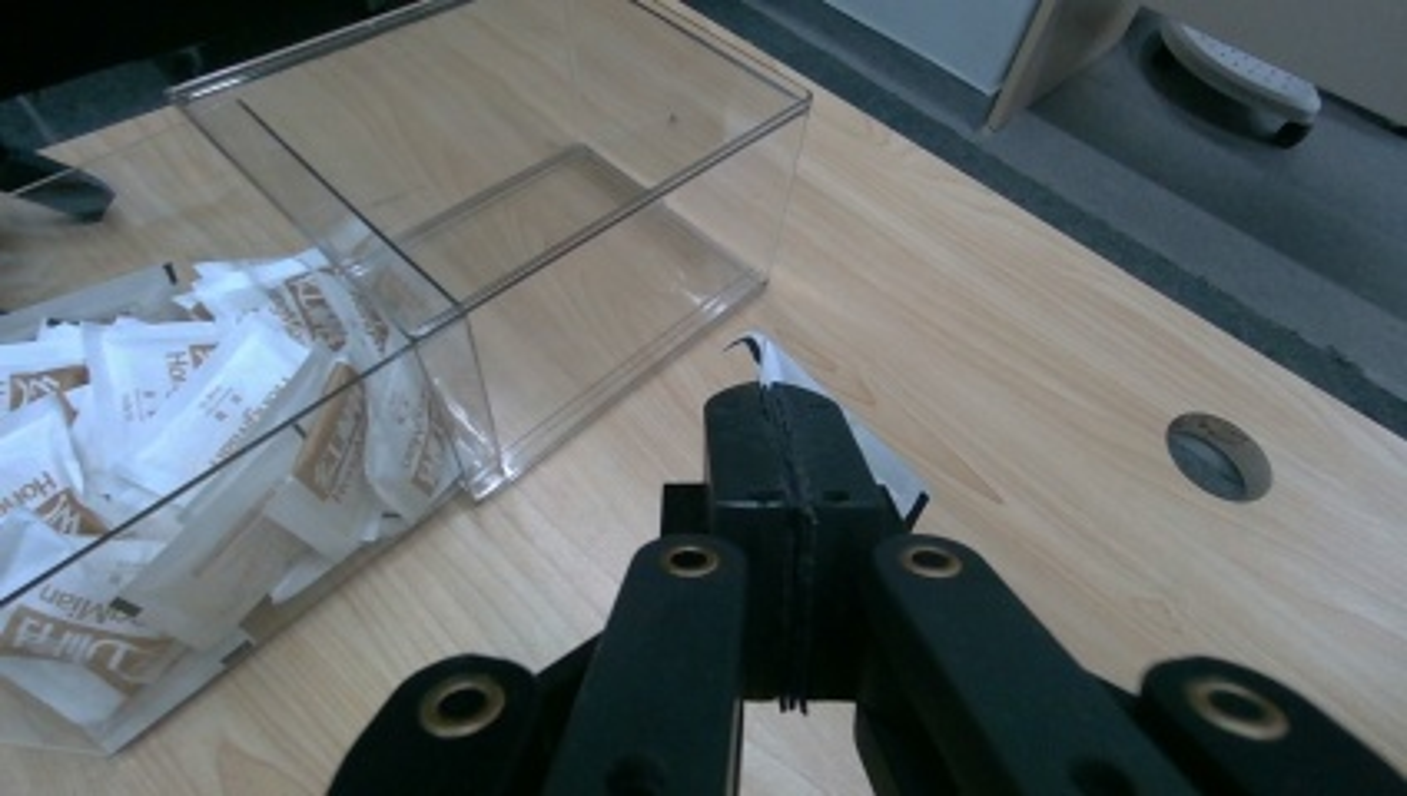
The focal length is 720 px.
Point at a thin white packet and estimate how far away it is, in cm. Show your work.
Position in the image: (204, 422)
Edge pixels: (145, 486), (285, 335)
Size in pixels = √((285 − 145)² + (486 − 335)²) = 206 px
True size ≈ 6.5 cm
Distance = focal length × true size / size in pixels = 720 × 6.5 / 206 = 22.7 cm
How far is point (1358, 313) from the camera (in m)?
1.289
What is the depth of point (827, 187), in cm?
43.2
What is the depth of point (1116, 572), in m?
0.306
